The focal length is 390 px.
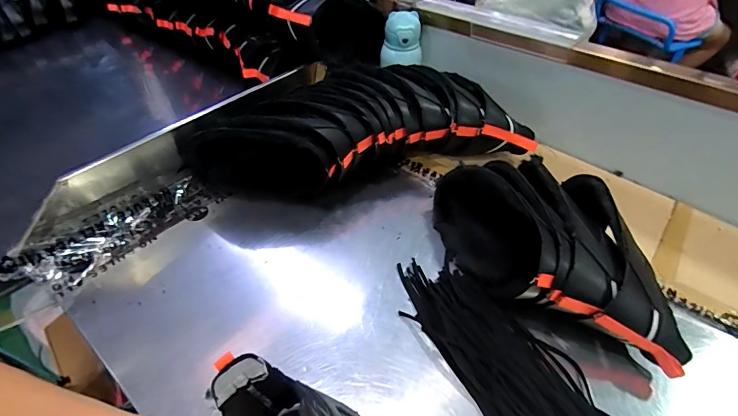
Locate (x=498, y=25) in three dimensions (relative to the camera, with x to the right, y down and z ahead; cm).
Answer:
(22.0, -31.1, 66.1)

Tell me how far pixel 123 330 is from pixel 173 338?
0.208 feet

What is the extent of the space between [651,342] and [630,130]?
498mm

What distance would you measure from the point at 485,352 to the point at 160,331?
0.369m

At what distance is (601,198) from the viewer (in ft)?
1.541

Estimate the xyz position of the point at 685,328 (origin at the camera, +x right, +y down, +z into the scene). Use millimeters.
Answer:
(375, 144, 462)

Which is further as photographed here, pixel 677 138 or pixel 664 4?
pixel 664 4

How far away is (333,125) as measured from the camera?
1.788 ft

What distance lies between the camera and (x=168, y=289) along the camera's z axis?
19.10 inches

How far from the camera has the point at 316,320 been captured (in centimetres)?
46.2

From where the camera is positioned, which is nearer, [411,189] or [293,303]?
[293,303]

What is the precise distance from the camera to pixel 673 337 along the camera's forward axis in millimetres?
400

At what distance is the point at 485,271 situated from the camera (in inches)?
19.21

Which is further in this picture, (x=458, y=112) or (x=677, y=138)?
(x=677, y=138)

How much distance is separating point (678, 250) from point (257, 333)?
0.582 m

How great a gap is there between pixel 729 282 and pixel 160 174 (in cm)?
79.7

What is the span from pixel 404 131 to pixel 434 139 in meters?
0.053

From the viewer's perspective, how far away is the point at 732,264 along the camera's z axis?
0.536 metres

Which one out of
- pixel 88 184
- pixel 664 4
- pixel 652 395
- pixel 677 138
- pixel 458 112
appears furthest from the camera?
pixel 664 4

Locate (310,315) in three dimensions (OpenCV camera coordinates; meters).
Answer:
(-0.069, 0.128, 0.466)

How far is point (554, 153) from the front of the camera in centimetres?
69.2

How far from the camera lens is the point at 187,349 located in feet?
1.423

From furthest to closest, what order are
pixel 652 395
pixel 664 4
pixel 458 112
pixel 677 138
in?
pixel 664 4
pixel 677 138
pixel 458 112
pixel 652 395
